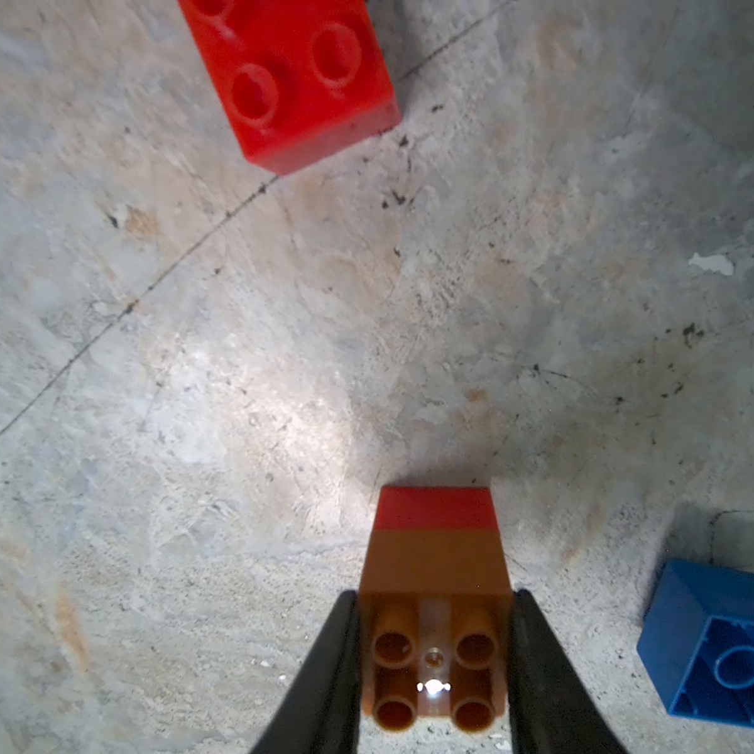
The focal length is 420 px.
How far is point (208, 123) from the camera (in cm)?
8.9
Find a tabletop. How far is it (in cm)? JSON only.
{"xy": [138, 392], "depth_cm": 10.5}
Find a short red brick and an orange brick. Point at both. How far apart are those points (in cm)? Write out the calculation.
Short red brick: pixel (433, 508), depth ≈ 10.7 cm
Orange brick: pixel (435, 568), depth ≈ 8.9 cm
Offset across the image ≈ 0.7 cm
Depth offset = 10.7 − 8.9 = 1.8 cm
Total distance = √(offset across the image² + depth offset²) = √(0.7² + 1.8²) = 1.9 cm
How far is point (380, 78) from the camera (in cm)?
7.6
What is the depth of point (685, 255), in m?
0.10
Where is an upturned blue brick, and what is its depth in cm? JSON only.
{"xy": [733, 645], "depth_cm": 10.5}
